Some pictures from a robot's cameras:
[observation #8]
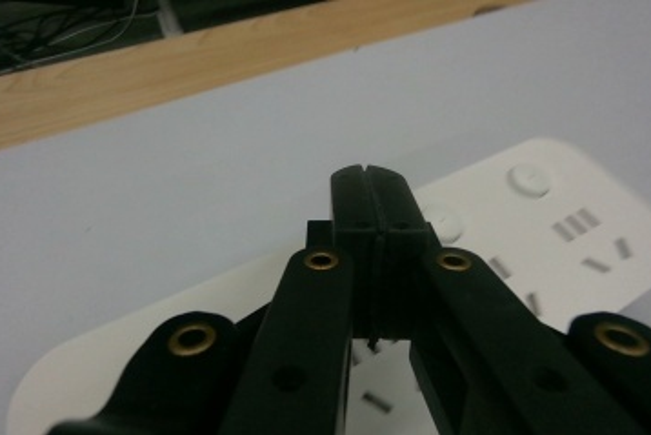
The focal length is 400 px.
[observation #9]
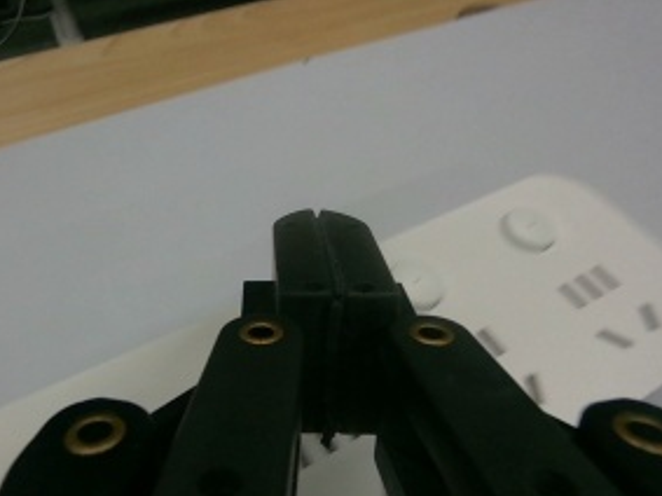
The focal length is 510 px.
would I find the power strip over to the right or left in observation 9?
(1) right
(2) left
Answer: (1)
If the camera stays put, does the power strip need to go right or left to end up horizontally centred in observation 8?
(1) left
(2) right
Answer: (1)
